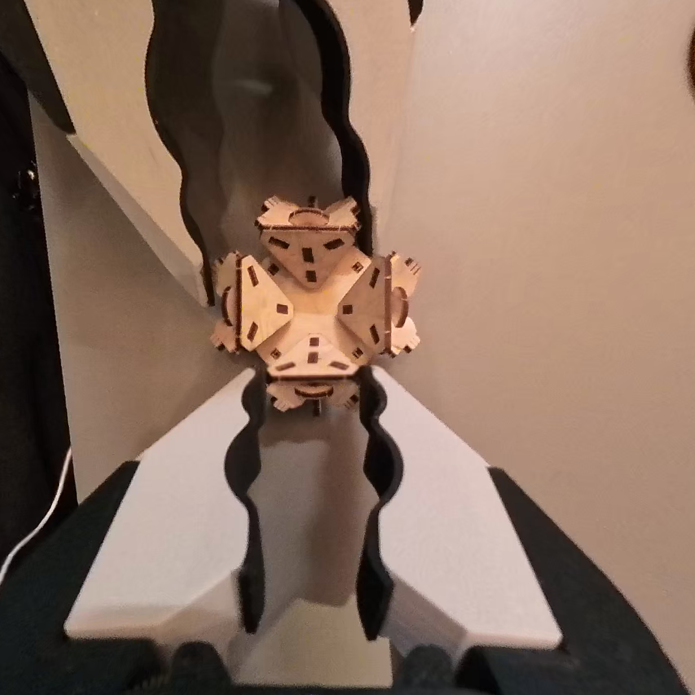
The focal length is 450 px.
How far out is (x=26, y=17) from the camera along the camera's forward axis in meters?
0.097

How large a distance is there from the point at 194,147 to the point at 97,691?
17.3 centimetres

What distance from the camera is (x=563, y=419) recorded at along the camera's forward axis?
17.7 cm

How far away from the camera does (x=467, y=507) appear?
8.1 centimetres

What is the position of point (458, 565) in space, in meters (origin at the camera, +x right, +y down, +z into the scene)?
(0.017, 0.035, 0.069)

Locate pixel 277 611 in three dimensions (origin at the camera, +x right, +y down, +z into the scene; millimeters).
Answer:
(-30, 114, 177)

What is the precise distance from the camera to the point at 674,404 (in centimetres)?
17.6

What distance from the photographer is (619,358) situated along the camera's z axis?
6.95 inches

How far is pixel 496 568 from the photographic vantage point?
0.069m

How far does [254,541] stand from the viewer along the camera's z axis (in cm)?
7.1

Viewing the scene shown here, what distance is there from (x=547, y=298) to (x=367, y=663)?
0.538 ft

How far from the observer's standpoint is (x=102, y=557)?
0.066 meters

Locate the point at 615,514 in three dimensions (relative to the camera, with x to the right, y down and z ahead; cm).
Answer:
(10.3, 6.7, 17.6)

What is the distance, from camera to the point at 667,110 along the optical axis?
17.6 centimetres
